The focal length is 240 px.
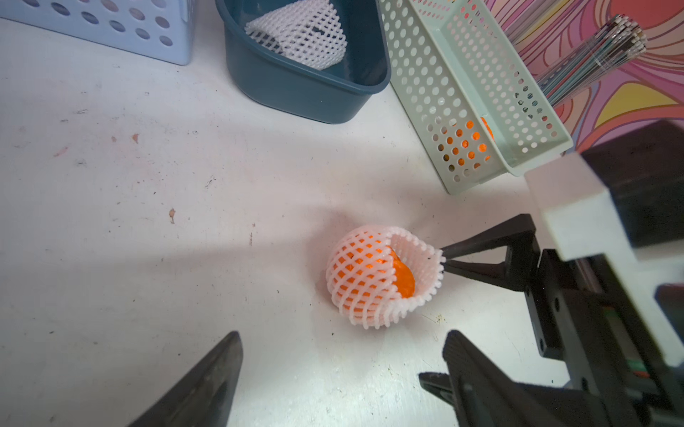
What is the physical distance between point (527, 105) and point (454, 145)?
24.5 cm

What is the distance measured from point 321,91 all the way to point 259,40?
3.24 inches

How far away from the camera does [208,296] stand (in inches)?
6.53

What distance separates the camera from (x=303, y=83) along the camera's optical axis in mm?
206

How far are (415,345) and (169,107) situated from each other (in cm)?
29.2

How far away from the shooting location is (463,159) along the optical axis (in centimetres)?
29.8

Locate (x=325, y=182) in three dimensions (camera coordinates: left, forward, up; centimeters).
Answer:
(1.8, 24.2, 2.6)

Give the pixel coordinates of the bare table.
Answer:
(148, 184)

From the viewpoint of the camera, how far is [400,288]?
163 millimetres

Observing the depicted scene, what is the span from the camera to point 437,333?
9.48 inches

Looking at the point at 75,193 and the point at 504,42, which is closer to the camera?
the point at 75,193

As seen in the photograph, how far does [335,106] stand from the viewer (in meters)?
0.238

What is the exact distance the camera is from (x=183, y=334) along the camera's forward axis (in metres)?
0.153

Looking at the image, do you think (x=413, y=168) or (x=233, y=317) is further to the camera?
(x=413, y=168)

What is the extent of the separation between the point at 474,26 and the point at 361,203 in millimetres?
444

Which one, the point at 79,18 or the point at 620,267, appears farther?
the point at 79,18

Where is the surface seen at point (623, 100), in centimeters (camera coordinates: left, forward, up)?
(-61.2, 52.0, 22.4)

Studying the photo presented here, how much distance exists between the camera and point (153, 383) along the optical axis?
0.458 feet
